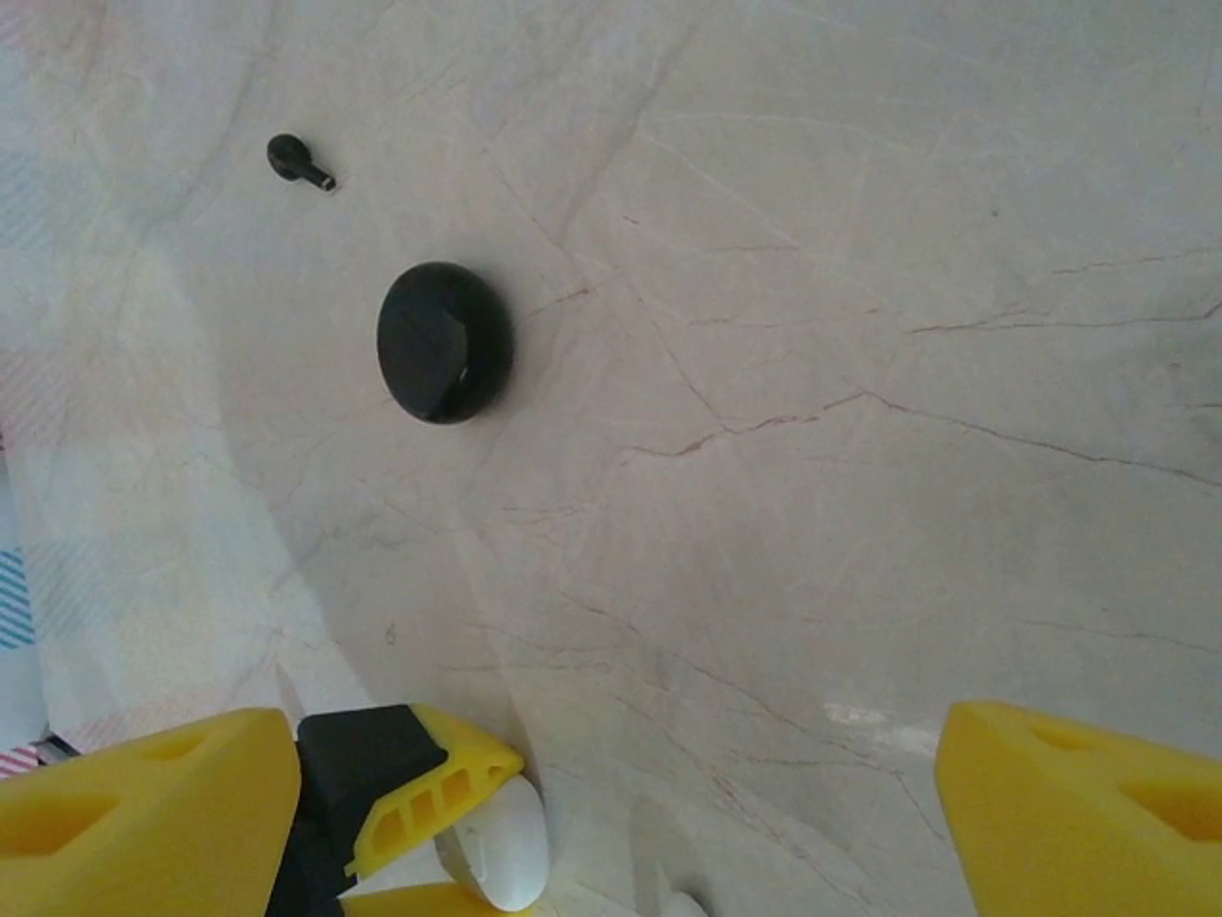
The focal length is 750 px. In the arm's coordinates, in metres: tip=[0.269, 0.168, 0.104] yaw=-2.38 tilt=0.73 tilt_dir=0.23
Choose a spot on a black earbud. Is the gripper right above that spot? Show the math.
Black earbud: at (291, 157)
Spot straight below the gripper: (874, 577)
Error right in the picture ≈ -0.210 m
Error up in the picture ≈ 0.127 m
Picture right, in the arm's axes = (cos(yaw), sin(yaw)) = (cos(-2.38), sin(-2.38)) = (-0.724, -0.690)
Picture up, in the arm's axes = (-sin(yaw), cos(yaw)) = (0.690, -0.724)
Move = error right · picture right + error up · picture up = -0.210 · (-0.724, -0.690) + 0.127 · (0.690, -0.724) = (0.240, 0.053) m
Goal = tip + move = (0.269, 0.168) + (0.240, 0.053) = (0.509, 0.221) m
Distance to move = √(0.240² + 0.053²) = 0.246 m
Lined up (within 0.02 m)? 0.246 ≥ 0.02, so no
